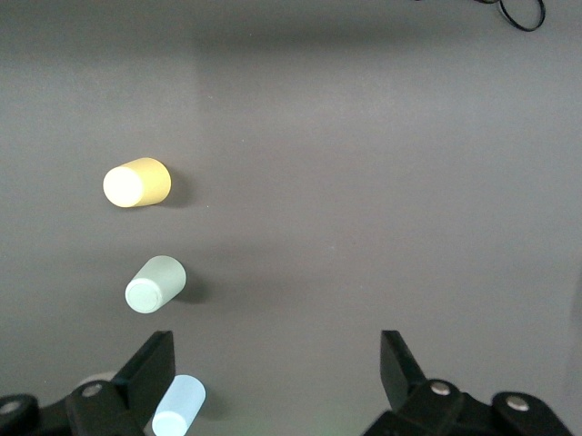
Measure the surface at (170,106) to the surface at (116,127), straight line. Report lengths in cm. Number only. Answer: 9.3
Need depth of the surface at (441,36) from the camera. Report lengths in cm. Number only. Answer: 52.3
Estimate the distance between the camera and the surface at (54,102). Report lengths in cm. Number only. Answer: 54.2
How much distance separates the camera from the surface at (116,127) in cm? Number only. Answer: 55.1
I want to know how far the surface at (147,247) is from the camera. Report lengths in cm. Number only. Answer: 59.2
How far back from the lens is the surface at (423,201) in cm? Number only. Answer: 57.4
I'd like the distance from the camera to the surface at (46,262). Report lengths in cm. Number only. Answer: 59.7
